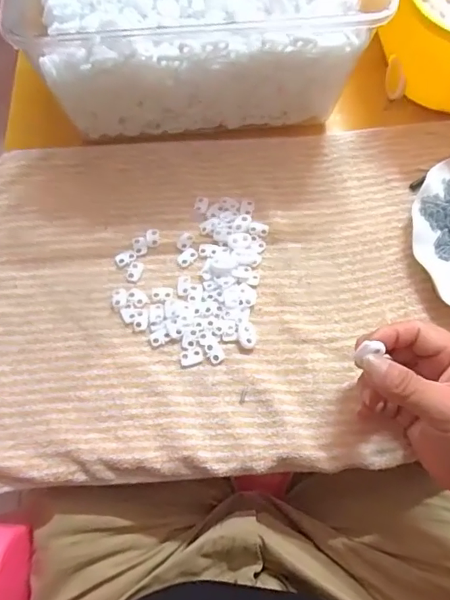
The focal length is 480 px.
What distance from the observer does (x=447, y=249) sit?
436 millimetres

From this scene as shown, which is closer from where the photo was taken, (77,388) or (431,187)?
(77,388)

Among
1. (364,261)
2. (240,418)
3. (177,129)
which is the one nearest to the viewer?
(240,418)

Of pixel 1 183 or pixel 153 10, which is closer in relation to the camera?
pixel 153 10

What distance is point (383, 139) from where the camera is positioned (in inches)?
19.42

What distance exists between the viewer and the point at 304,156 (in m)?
0.482

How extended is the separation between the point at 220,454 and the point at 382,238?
24.2 cm

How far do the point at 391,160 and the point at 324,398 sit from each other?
0.252 m

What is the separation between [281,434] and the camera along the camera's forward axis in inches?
15.03

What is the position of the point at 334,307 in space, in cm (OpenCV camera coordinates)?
(9.6, 0.7, 42.3)

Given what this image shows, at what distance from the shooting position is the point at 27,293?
1.430 feet

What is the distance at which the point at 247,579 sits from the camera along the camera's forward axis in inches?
15.22

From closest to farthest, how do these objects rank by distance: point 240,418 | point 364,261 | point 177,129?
point 240,418 → point 364,261 → point 177,129

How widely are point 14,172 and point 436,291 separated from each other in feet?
1.331

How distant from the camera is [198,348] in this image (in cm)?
40.9

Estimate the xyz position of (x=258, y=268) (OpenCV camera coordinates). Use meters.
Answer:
(0.030, -0.028, 0.437)

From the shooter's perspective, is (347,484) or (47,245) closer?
(47,245)

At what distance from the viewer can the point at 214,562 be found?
15.71 inches

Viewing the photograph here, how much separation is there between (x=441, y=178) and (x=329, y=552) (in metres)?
0.352

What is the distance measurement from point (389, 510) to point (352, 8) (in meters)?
0.453

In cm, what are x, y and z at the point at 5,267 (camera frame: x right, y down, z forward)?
(-20.0, -3.0, 43.9)

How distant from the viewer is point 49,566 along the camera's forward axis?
38.8cm

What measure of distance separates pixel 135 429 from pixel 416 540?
249 millimetres
